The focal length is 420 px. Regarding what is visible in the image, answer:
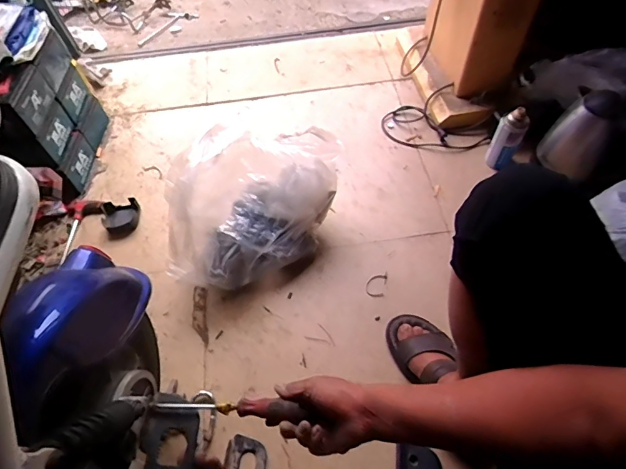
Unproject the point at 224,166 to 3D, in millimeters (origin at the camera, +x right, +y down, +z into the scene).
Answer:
(-198, -152, 929)

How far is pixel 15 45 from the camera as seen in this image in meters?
0.97

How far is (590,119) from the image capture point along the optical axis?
0.93 meters

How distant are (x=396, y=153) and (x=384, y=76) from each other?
35.0 cm

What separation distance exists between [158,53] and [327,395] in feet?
4.50

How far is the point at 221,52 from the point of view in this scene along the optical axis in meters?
1.41

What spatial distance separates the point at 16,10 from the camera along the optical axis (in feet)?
3.29

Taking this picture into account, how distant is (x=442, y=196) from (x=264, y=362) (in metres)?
0.63

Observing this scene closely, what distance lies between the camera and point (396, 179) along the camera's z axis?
1.10m

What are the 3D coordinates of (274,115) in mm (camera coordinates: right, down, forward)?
(-114, -350, 1225)

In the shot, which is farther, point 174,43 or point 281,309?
point 174,43

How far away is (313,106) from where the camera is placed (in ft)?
4.09

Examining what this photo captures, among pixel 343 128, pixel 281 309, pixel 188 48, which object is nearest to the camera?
pixel 281 309

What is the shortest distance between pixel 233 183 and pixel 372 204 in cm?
35.2

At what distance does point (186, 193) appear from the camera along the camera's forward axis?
850 mm

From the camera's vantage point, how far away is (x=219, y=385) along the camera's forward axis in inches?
32.33

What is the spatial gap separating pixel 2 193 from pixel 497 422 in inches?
20.22

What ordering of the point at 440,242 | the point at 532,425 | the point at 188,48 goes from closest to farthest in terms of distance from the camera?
the point at 532,425
the point at 440,242
the point at 188,48

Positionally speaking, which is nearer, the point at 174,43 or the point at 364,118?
the point at 364,118

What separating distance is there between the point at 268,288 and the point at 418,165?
1.720 ft

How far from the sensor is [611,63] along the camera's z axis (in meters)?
1.04

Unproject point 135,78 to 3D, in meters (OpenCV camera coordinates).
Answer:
(-0.594, -0.521, 1.394)

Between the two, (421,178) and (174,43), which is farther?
(174,43)
